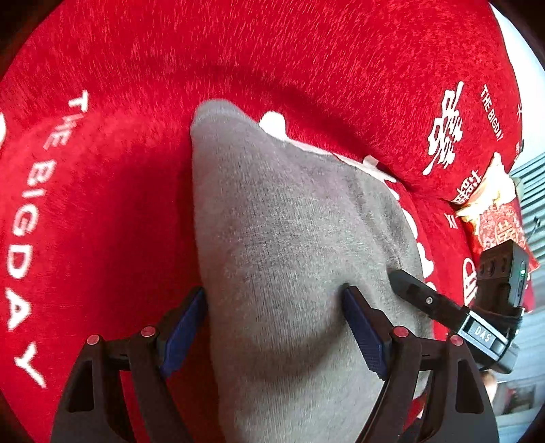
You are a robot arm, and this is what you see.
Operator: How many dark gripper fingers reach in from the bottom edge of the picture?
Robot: Two
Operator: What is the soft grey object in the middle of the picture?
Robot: A piece of grey fabric
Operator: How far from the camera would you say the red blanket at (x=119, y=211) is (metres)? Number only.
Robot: 0.123
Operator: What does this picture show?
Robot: A dark two-fingered gripper is at a bunched-up grey cloth lying on red fabric with white lettering and markings.
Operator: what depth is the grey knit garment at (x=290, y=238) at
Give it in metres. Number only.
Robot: 0.105
